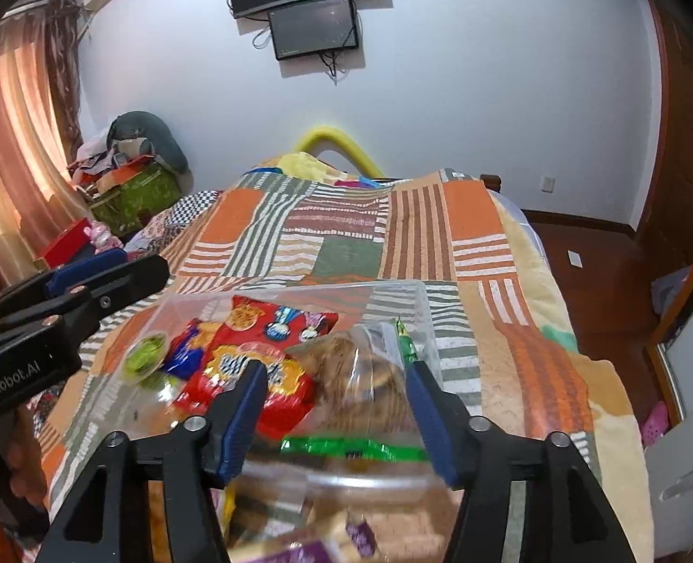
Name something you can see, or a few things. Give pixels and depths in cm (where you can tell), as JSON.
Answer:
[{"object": "green bag", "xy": [137, 193], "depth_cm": 124.9}, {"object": "yellow curved bar", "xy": [348, 140], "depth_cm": 137.1}, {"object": "clear plastic bin", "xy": [419, 296]}, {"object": "green wrapper", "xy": [358, 448], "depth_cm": 13.9}]

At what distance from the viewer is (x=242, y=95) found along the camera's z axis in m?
1.243

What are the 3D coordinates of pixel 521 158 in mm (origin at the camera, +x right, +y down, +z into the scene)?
(959, -683, 1282)

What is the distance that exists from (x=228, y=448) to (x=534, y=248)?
523 mm

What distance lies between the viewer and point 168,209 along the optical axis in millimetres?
1044

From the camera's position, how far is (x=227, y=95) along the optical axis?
4.075 ft

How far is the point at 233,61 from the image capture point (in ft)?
3.639

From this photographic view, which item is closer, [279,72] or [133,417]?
[133,417]

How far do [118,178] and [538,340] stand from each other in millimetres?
1773

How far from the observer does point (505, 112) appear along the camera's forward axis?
3.732 feet

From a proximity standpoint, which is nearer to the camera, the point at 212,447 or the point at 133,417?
the point at 212,447

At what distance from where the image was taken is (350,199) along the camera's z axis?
2.150 feet

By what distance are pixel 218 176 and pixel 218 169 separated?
51mm

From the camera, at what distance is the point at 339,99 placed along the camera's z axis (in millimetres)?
1244

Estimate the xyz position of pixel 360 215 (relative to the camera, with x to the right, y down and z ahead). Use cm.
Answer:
(2.9, -13.5, 58.0)

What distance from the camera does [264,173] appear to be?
746 mm

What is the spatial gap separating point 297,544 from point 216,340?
0.153m

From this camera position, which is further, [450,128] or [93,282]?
[450,128]
